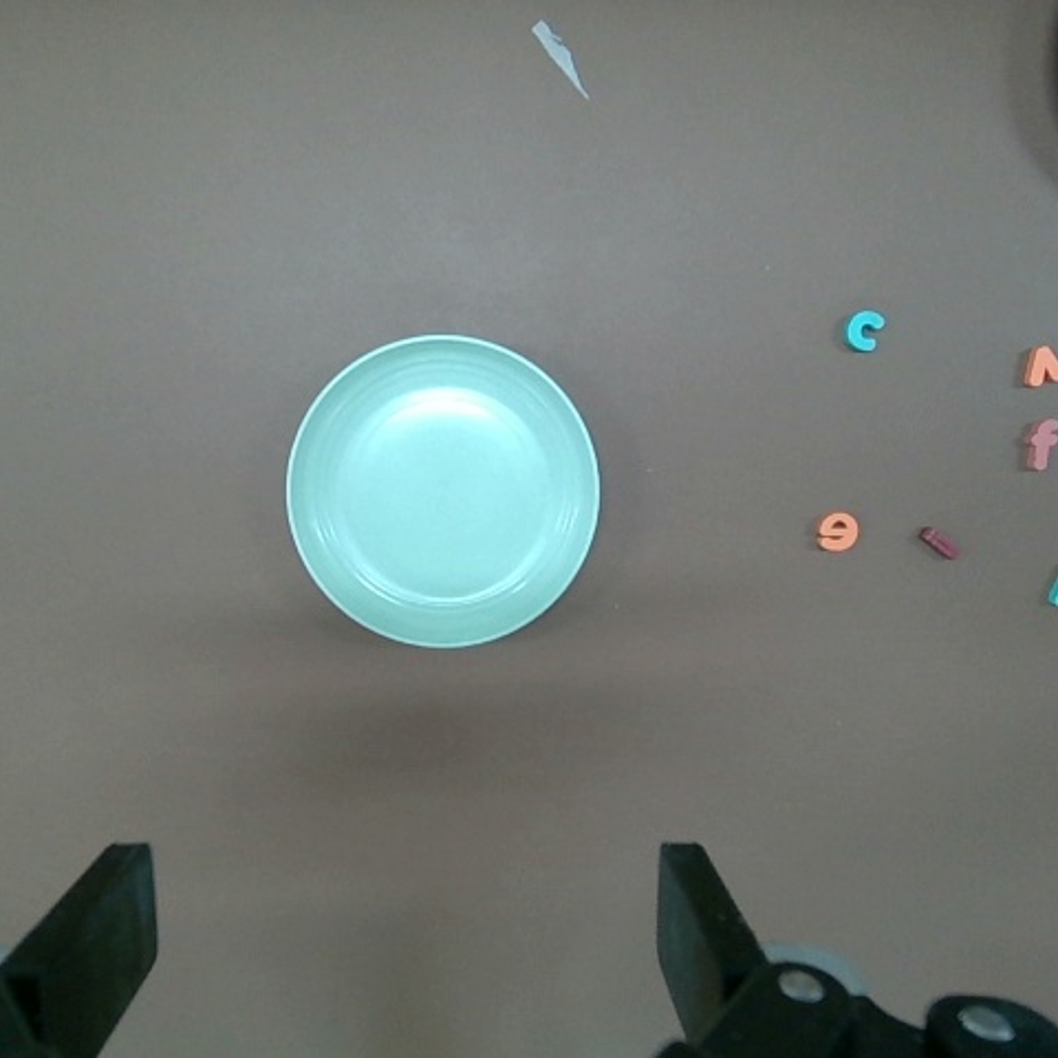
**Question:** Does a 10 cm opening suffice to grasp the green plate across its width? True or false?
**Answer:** False

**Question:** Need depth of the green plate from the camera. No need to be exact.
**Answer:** 56 cm

